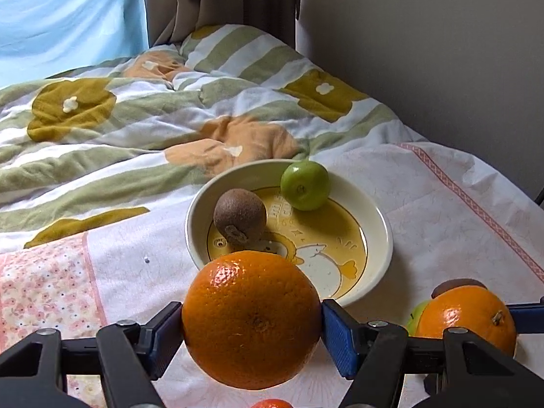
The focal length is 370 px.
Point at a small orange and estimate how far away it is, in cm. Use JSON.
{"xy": [251, 311], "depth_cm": 13.1}
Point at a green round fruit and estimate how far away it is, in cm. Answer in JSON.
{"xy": [306, 185], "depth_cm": 37.6}
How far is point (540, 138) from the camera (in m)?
0.694
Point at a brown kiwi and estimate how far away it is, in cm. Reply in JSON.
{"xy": [240, 212], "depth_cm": 34.4}
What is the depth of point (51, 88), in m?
0.888
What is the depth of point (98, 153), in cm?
76.4
